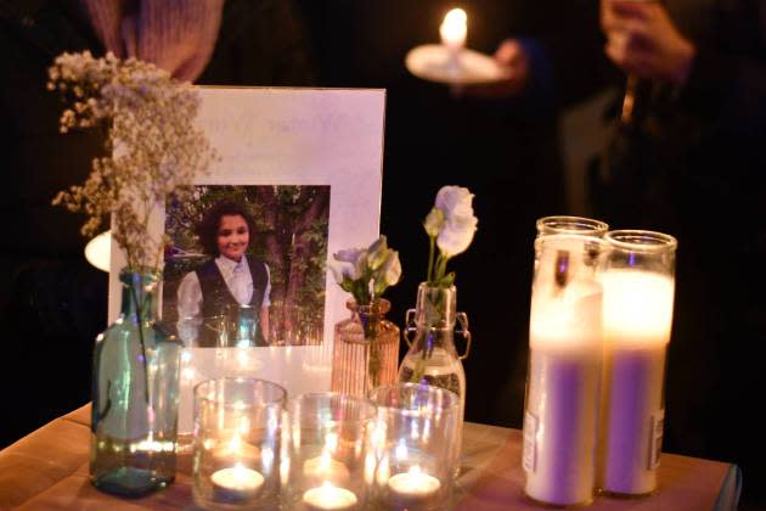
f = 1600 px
Q: Who's farther from the camera here, the clear glass vase at (134, 394) or the spot at (488, 257)?
A: The spot at (488, 257) is further.
Q: What distance is the copper textured vase at (365, 349) from the camera at? (in m)
A: I'd estimate 1.25 m.
Q: Depth of the votive candle in glass holder at (563, 371) from the viewer? (in m)
A: About 1.17 m.
Q: Range to the spot at (761, 301)? (in m)
A: About 1.35 m from the camera.
Q: Next, the distance between the framed photograph at (285, 229) and the small glass candle holder at (634, 359). (in m)
A: I'd say 0.30 m.
Q: how far away is the framed photograph at (285, 229) from the camera in this shot
(in m)
A: I'd estimate 1.28 m.
Q: The spot at (719, 314) vs the spot at (545, 403), which is nearer the lens?
A: The closer one is the spot at (545, 403).
Q: The spot at (761, 301) from the votive candle in glass holder at (563, 371), distance? (in m)
A: It's about 0.26 m.
